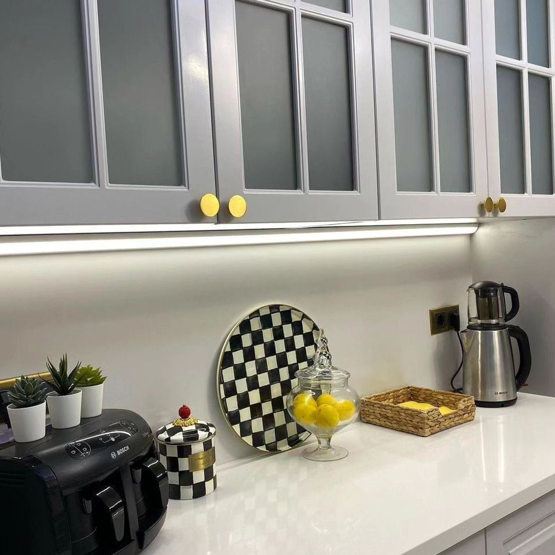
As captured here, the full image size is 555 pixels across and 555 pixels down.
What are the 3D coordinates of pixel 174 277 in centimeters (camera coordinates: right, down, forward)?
(-25, 0, 143)

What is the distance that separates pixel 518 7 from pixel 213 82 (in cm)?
115

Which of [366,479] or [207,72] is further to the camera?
[366,479]

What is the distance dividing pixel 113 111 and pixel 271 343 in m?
0.80

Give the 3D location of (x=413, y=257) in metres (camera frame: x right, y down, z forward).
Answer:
(0.45, -0.07, 1.98)

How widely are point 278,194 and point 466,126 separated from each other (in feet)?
2.28

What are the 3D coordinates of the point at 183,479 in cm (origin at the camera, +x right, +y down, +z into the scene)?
(-20, 44, 129)

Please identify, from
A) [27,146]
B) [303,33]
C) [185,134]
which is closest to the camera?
[27,146]

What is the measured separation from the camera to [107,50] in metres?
0.99

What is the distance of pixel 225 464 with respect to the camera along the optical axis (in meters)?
1.51

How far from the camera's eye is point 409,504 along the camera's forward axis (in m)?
1.22

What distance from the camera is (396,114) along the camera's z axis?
146 centimetres

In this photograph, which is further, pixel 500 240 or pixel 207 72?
pixel 500 240

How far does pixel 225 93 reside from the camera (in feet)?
3.70

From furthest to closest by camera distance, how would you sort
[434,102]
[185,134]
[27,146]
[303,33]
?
[434,102]
[303,33]
[185,134]
[27,146]

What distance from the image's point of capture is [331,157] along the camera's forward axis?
4.32 feet

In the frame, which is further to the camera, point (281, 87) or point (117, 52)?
point (281, 87)

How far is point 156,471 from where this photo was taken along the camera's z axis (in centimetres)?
106

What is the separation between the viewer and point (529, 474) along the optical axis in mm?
1330

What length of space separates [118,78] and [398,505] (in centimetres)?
97

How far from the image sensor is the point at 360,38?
4.48ft

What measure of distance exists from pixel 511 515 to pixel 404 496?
233 mm

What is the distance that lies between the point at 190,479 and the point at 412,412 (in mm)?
660
